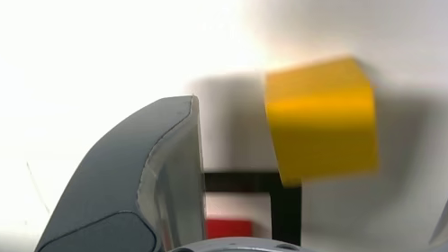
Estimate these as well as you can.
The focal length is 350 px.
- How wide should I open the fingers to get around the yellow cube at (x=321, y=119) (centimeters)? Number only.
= 4.0
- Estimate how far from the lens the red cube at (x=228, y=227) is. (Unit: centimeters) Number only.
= 22.8
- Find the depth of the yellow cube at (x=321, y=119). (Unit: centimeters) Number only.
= 13.8
